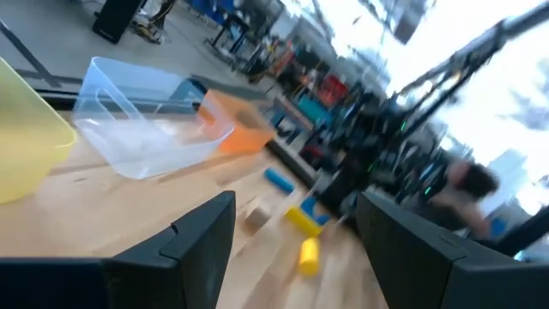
The left/right gap between the gripper fingers and the translucent yellow bin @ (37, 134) measures 22 cm left.
From the hand camera's perspective, the yellow block @ (296, 215) is offset from the gripper centerline by 24 cm down.
In the gripper's forward direction, the gap from the tips to the translucent yellow bin measures 13 cm.
The forward distance from the fingertips along the tool axis to the yellow block @ (296, 215) is 37 cm.
